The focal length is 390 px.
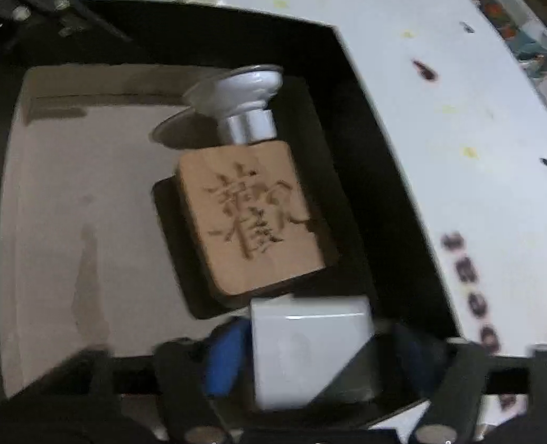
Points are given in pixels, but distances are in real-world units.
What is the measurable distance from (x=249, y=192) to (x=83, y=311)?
96mm

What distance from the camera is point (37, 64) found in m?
0.172

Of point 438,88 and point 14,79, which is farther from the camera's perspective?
point 438,88

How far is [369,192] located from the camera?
7.36 inches

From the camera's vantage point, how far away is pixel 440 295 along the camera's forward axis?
5.80 inches

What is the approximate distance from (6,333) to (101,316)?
0.046 metres

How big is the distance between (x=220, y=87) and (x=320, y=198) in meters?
0.078

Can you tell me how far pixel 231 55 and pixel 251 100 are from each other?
0.114ft

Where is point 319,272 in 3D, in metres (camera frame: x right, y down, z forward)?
(0.022, 0.024, 0.189)

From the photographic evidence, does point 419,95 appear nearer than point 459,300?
No

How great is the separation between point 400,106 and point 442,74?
11.1 cm

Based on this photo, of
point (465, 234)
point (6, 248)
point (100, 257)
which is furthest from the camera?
point (465, 234)

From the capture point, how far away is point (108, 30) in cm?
16.5

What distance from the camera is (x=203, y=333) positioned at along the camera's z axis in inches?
6.78

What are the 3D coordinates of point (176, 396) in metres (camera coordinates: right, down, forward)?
(-0.019, 0.033, 0.069)

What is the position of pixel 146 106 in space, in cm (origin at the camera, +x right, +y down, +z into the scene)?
(-7.6, -6.7, 21.7)

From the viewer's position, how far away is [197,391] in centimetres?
7.1

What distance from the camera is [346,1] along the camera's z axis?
14.55 inches

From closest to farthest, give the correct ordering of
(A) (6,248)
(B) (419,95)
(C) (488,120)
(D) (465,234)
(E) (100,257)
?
(A) (6,248)
(E) (100,257)
(D) (465,234)
(B) (419,95)
(C) (488,120)

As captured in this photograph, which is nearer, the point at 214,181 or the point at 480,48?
the point at 214,181

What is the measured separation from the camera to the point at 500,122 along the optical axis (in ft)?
1.227

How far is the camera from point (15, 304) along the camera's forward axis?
0.145 m

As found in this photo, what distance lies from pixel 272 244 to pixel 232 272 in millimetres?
24
